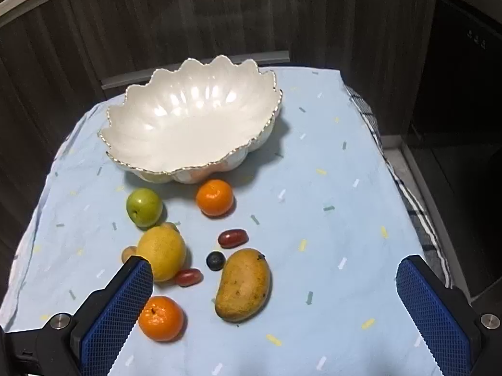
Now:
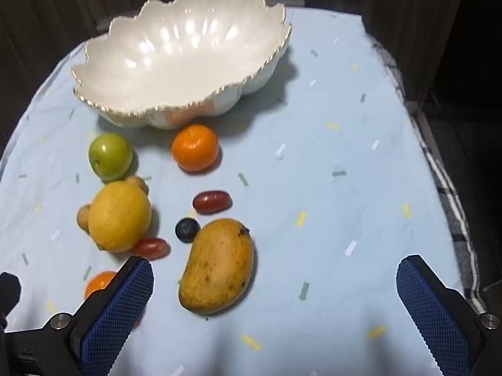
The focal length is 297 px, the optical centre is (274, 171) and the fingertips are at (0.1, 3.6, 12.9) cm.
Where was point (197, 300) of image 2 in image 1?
[230, 309]
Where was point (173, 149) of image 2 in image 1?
[198, 199]
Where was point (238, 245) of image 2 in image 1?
[258, 266]
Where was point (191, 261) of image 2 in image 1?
[223, 282]
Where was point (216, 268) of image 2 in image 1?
[244, 284]
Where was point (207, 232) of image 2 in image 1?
[233, 259]
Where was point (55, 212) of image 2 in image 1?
[96, 254]
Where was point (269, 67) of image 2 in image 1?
[268, 129]
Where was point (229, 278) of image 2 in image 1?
[254, 290]
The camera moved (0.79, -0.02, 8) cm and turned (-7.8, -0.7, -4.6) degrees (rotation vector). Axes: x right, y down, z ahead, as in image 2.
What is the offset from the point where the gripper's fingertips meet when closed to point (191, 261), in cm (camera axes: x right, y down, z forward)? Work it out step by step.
Same point in image 1: (223, 282)
Lens distortion: small
Corrected for the turn = (223, 282) rotated by (7.8, 0.7, 4.6) degrees = (222, 234)
Shift in x = 222 - 191 = 31 px
Pixels from centre = 222 - 274 = -52 px
Depth = (focal length × move right - pixels from centre × move ahead) / shift = (297 × 0.79 - (-52) × 8) / 31 = (234.63 - (-416)) / 31 = 650.63 / 31 = 21.0 cm
Right of the camera ≈ -6.2 cm
Down from the camera ≈ 6.8 cm
From the fingertips = (right, down, depth) - fingertips = (-6.2, 6.8, 21.0) - (0.1, 3.6, 12.9) = (-6.3, 3.2, 8.1) cm
Between the fingers? no
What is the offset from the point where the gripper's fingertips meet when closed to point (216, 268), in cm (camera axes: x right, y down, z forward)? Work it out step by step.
Same point in image 1: (244, 284)
Lens distortion: too large to triangulate
Depth by eye ≈ 19.3 cm
Right of the camera ≈ -3.9 cm
Down from the camera ≈ 6.7 cm
From the fingertips = (right, down, depth) - fingertips = (-3.9, 6.7, 19.3) - (0.1, 3.6, 12.9) = (-4.0, 3.1, 6.4) cm
Between the fingers? no
